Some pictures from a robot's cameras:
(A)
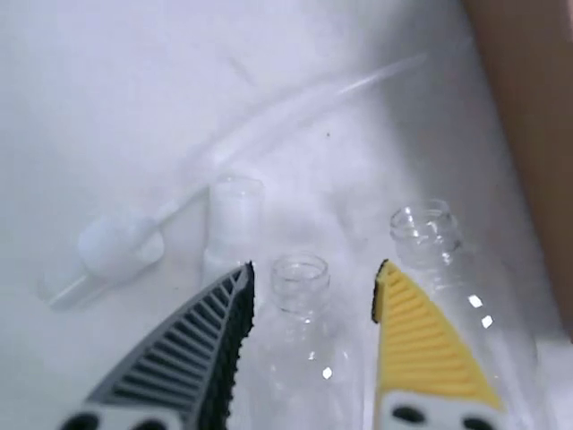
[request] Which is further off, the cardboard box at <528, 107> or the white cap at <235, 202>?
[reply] the white cap
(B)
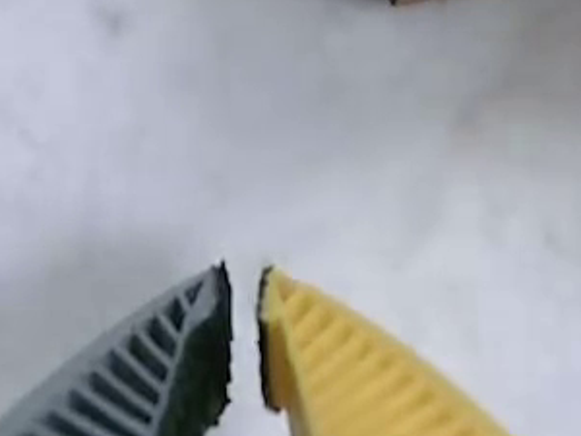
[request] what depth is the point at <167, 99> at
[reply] 15.0 cm
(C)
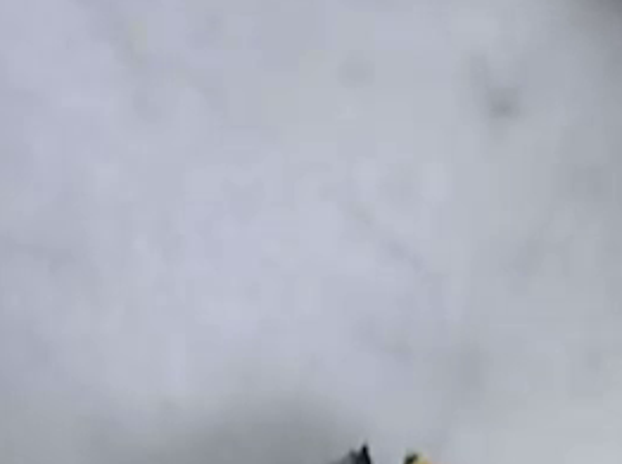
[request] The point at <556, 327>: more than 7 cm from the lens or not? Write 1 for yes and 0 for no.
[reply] 1
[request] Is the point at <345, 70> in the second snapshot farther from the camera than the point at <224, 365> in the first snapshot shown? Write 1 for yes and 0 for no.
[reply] 1
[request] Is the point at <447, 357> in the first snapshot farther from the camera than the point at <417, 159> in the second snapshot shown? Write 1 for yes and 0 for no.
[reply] 0
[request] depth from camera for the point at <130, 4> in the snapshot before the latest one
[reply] 15.1 cm
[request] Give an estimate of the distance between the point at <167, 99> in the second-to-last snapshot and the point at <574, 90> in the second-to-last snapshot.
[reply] 7.2 cm
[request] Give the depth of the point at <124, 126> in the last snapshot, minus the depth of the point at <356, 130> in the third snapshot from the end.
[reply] 3.9 cm
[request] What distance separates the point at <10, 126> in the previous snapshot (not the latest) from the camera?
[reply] 14.8 cm
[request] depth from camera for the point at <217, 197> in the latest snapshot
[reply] 16.8 cm
